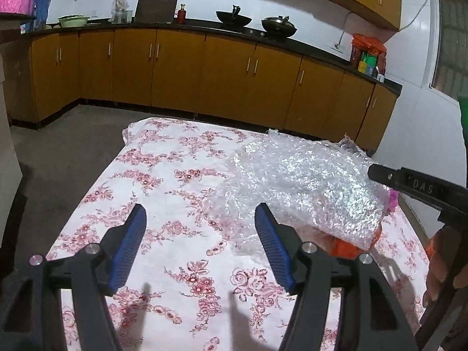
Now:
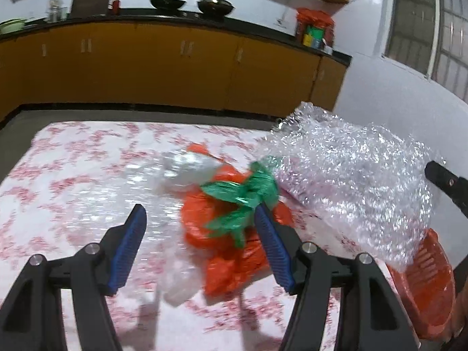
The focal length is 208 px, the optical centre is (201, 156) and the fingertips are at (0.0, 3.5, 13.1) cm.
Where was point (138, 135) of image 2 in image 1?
[246, 140]
